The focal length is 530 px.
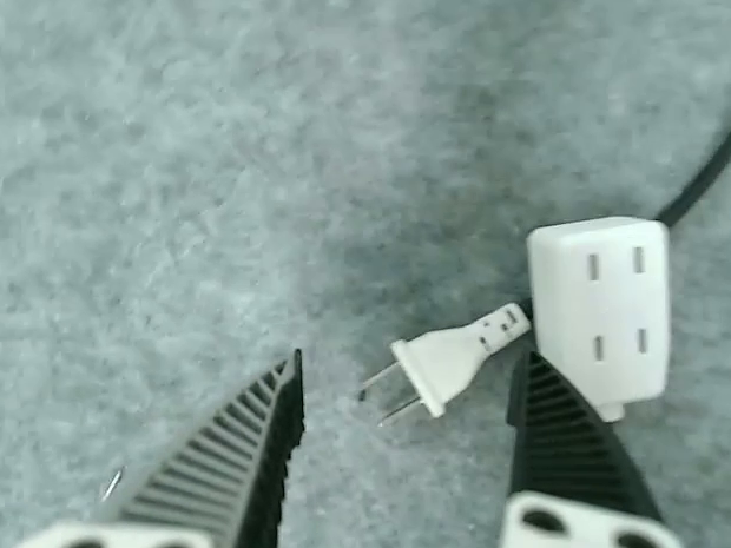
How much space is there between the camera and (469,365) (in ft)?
0.461

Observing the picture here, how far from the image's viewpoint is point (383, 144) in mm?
149

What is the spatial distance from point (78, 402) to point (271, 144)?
97mm

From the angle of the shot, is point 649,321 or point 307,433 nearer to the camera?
point 649,321

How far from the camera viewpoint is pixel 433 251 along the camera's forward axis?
151 millimetres

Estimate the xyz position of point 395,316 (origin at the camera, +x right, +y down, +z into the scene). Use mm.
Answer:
(9, 12, 153)

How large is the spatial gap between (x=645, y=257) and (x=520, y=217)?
3.4 cm

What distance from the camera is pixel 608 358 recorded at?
5.06 inches

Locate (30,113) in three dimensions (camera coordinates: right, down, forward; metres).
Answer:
(-0.098, -0.047, 0.155)

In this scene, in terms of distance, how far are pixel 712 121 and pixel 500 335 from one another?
0.262ft

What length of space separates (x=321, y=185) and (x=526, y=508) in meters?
0.102

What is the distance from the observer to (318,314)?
0.154 metres

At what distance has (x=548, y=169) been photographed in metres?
0.147

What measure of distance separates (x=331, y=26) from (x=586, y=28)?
0.068 meters

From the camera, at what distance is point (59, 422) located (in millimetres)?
162

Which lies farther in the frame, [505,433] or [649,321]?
[505,433]

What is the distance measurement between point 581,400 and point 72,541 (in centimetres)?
8.6

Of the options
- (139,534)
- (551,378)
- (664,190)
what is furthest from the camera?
(664,190)

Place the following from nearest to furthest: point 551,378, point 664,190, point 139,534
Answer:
point 139,534
point 551,378
point 664,190

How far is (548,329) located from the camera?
0.134 metres

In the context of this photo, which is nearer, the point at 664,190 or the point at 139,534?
the point at 139,534

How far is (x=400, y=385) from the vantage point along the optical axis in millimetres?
154

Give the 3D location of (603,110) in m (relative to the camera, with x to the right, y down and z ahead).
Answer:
(0.064, -0.044, 0.144)
